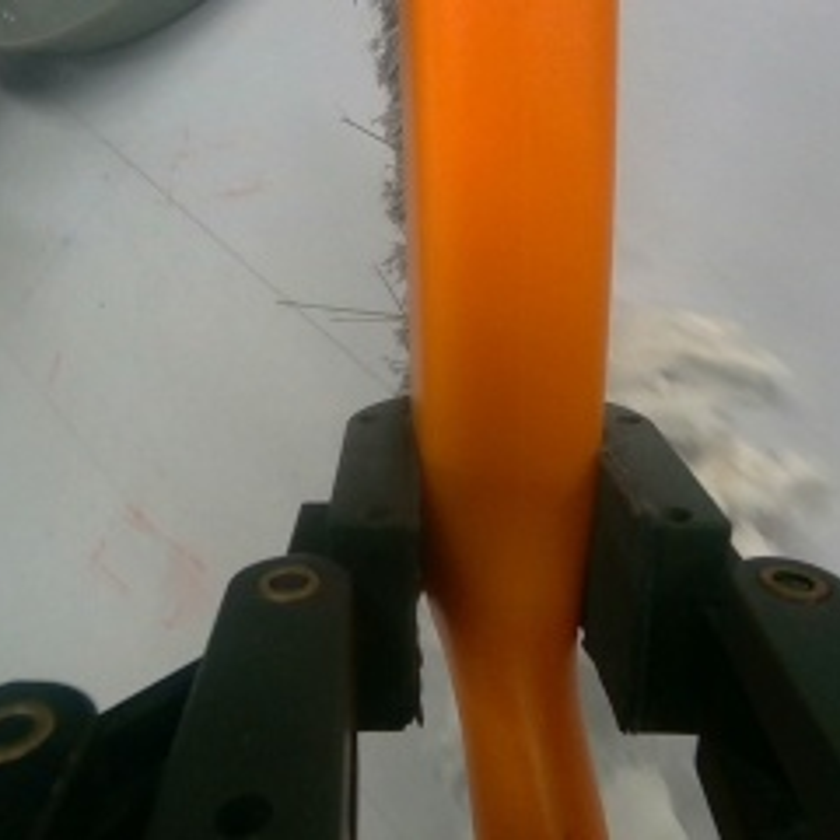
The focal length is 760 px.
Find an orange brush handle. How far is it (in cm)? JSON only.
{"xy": [505, 61], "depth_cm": 7.7}
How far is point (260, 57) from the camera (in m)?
0.301
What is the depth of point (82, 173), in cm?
32.2
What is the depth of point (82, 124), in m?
0.329
